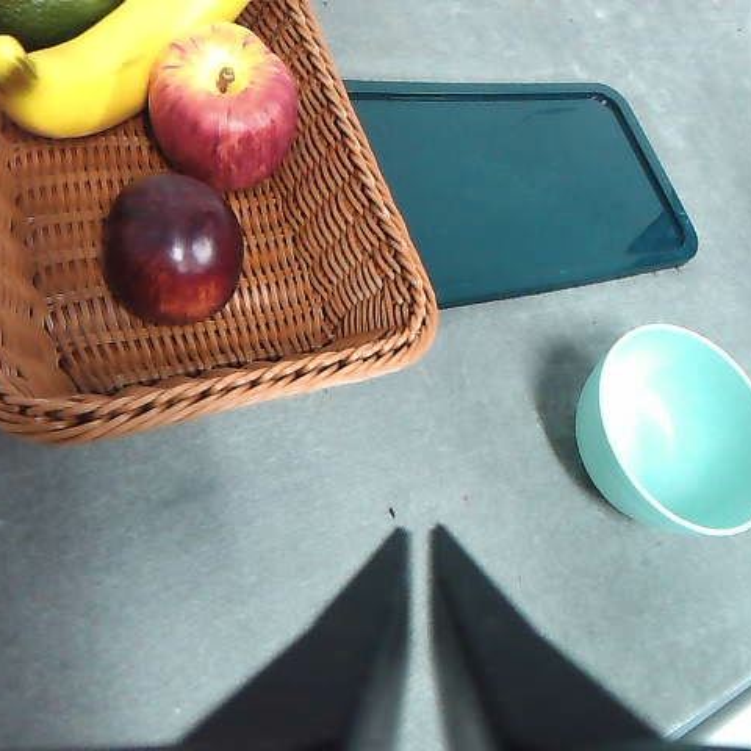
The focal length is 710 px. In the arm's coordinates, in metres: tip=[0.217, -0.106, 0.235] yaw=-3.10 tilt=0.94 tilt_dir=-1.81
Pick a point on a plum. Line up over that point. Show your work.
Plum: at (174, 247)
Spot straight below the gripper: (244, 692)
Gap right in the picture ≈ -0.059 m
Gap up in the picture ≈ 0.158 m
Picture right, in the arm's axes = (cos(yaw), sin(yaw)) = (cos(-3.10), sin(-3.10)) = (-0.999, -0.042)
Picture up, in the arm's axes = (-sin(yaw), cos(yaw)) = (0.042, -0.999)
Move = gap right × picture right + gap up × picture up = -0.059 × (-0.999, -0.042) + 0.158 × (0.042, -0.999) = (0.066, -0.155) m
New position = tip + move = (0.217, -0.106) + (0.066, -0.155) = (0.283, -0.261) m
Length of the move = √(0.066² + (-0.155)²) = 0.168 m
Lined up already (within 0.02 m)? 0.168 ≥ 0.02, so no
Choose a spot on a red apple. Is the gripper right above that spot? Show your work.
Red apple: at (222, 104)
Spot straight below the gripper: (244, 692)
Gap right in the picture ≈ -0.051 m
Gap up in the picture ≈ 0.235 m
Picture right, in the arm's axes = (cos(yaw), sin(yaw)) = (cos(-3.10), sin(-3.10)) = (-0.999, -0.042)
Picture up, in the arm's axes = (-sin(yaw), cos(yaw)) = (0.042, -0.999)
Move = gap right × picture right + gap up × picture up = -0.051 × (-0.999, -0.042) + 0.235 × (0.042, -0.999) = (0.061, -0.233) m
New position = tip + move = (0.217, -0.106) + (0.061, -0.233) = (0.278, -0.339) m
Length of the move = √(0.061² + (-0.233)²) = 0.241 m
Lined up (within 0.02 m)? 0.241 ≥ 0.02, so no
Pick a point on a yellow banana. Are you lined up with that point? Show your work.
Yellow banana: at (97, 71)
Spot straight below the gripper: (244, 692)
Gap right in the picture ≈ -0.108 m
Gap up in the picture ≈ 0.250 m
Picture right, in the arm's axes = (cos(yaw), sin(yaw)) = (cos(-3.10), sin(-3.10)) = (-0.999, -0.042)
Picture up, in the arm's axes = (-sin(yaw), cos(yaw)) = (0.042, -0.999)
Move = gap right × picture right + gap up × picture up = -0.108 × (-0.999, -0.042) + 0.250 × (0.042, -0.999) = (0.118, -0.245) m
New position = tip + move = (0.217, -0.106) + (0.118, -0.245) = (0.335, -0.351) m
Length of the move = √(0.118² + (-0.245)²) = 0.272 m
Lined up (within 0.02 m)? 0.272 ≥ 0.02, so no
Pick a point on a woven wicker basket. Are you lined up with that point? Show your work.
Woven wicker basket: at (363, 266)
Spot straight below the gripper: (244, 692)
Gap right in the picture ≈ 0.028 m
Gap up in the picture ≈ 0.192 m
Picture right, in the arm's axes = (cos(yaw), sin(yaw)) = (cos(-3.10), sin(-3.10)) = (-0.999, -0.042)
Picture up, in the arm's axes = (-sin(yaw), cos(yaw)) = (0.042, -0.999)
Move = gap right × picture right + gap up × picture up = 0.028 × (-0.999, -0.042) + 0.192 × (0.042, -0.999) = (-0.020, -0.193) m
New position = tip + move = (0.217, -0.106) + (-0.020, -0.193) = (0.197, -0.299) m
Length of the move = √((-0.020)² + (-0.193)²) = 0.194 m
Lined up (within 0.02 m)? 0.194 ≥ 0.02, so no
